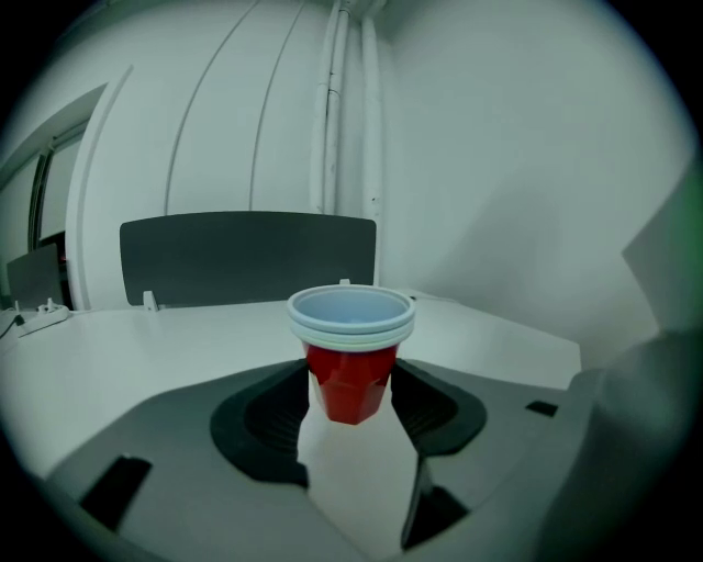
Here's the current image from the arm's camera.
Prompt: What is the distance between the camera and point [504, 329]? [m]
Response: 0.292 metres.

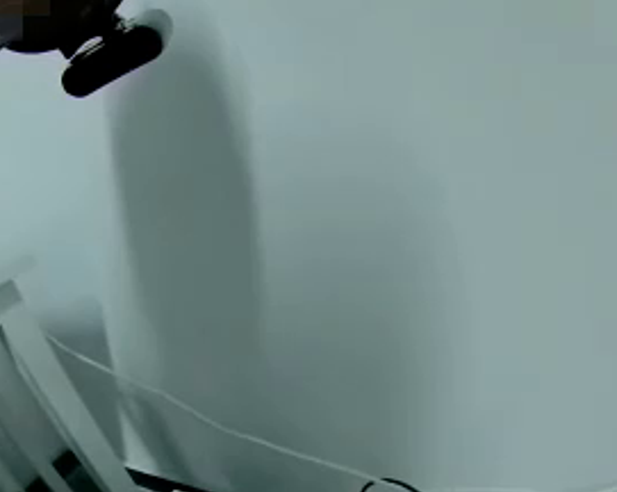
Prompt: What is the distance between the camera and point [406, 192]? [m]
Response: 0.381 metres.

